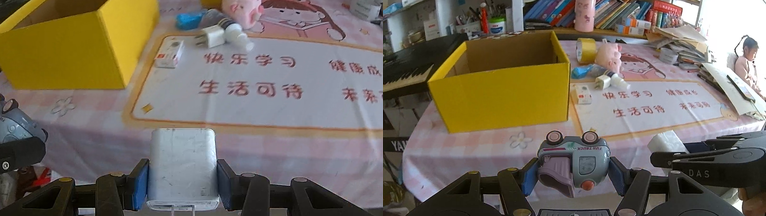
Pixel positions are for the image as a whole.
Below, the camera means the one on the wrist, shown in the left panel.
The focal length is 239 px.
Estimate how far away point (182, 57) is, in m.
0.35
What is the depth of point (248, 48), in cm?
32.7
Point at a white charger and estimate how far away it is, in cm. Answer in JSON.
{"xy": [183, 170], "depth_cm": 12.5}
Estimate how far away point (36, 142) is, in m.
0.14
